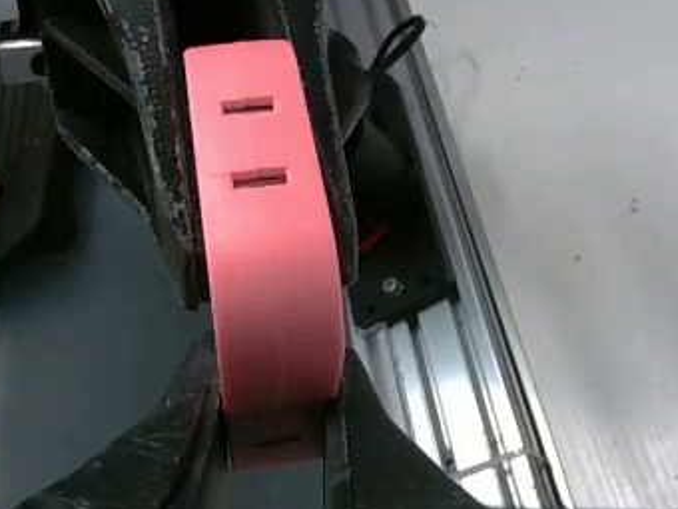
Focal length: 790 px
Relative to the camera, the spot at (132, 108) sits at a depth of 0.168 metres.
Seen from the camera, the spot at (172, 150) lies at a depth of 0.128 metres.
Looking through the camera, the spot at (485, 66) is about 0.545 metres away.
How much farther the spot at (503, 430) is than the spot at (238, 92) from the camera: 0.300 metres.
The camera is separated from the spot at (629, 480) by 0.369 metres.
